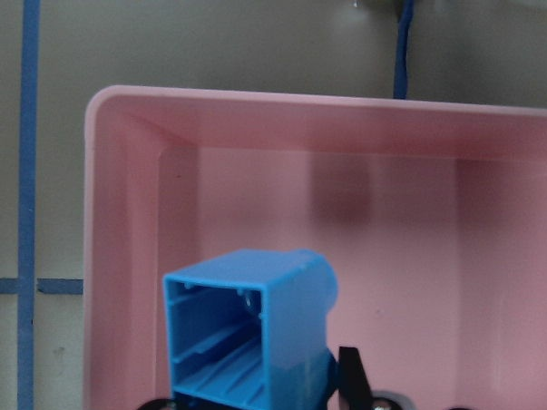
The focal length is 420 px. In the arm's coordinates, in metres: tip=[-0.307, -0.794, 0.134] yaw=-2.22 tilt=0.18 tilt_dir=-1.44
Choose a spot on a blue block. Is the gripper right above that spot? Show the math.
Blue block: pixel (249, 340)
Spot straight below the gripper: (325, 370)
Gap right in the picture ≈ -0.028 m
Gap up in the picture ≈ 0.007 m
Picture right, in the arm's axes = (cos(yaw), sin(yaw)) = (cos(-2.22), sin(-2.22)) = (-0.605, -0.797)
Picture up, in the arm's axes = (-sin(yaw), cos(yaw)) = (0.797, -0.605)
Move = gap right × picture right + gap up × picture up = -0.028 × (-0.605, -0.797) + 0.007 × (0.797, -0.605) = (0.023, 0.018) m
Target = tip + move = (-0.307, -0.794) + (0.023, 0.018) = (-0.284, -0.776) m
Length of the move = √(0.023² + 0.018²) = 0.029 m
Lined up (within 0.02 m)? 0.029 ≥ 0.02, so no
